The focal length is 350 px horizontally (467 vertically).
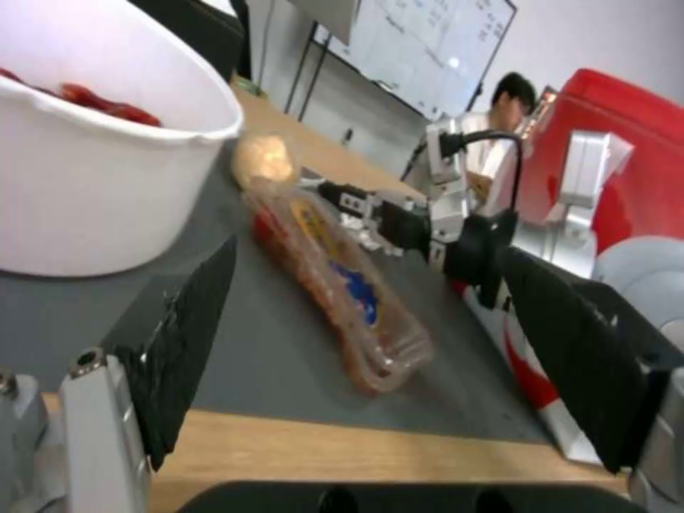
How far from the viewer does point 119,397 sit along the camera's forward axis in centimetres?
7.0

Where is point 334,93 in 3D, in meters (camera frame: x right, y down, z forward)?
(-0.068, -1.089, 3.057)

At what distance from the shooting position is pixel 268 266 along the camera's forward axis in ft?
1.090

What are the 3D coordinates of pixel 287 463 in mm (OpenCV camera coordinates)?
(-33, 93, 207)

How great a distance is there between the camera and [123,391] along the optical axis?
0.071 m

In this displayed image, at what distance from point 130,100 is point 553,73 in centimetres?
365.7

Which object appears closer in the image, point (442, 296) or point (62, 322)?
point (62, 322)

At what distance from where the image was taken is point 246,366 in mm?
240

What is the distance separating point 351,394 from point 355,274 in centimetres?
8.3

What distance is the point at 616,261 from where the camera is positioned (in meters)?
0.252

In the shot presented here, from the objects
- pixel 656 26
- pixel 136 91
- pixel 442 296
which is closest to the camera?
pixel 136 91

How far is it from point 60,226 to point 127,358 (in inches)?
6.15

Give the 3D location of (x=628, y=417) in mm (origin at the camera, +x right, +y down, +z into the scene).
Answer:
(60, 25, 73)

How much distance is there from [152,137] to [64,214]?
0.190ft

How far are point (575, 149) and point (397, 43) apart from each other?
9.769 ft

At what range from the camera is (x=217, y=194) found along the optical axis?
1.210 ft

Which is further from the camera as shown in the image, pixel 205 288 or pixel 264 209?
pixel 264 209

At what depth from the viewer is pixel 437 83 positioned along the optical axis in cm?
321.4

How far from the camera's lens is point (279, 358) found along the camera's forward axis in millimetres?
262

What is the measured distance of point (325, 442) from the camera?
23.1 cm

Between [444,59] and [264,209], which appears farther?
[444,59]

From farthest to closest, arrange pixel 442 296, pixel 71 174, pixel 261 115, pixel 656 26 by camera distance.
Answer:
pixel 656 26 → pixel 261 115 → pixel 442 296 → pixel 71 174

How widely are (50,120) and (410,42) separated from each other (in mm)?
3184
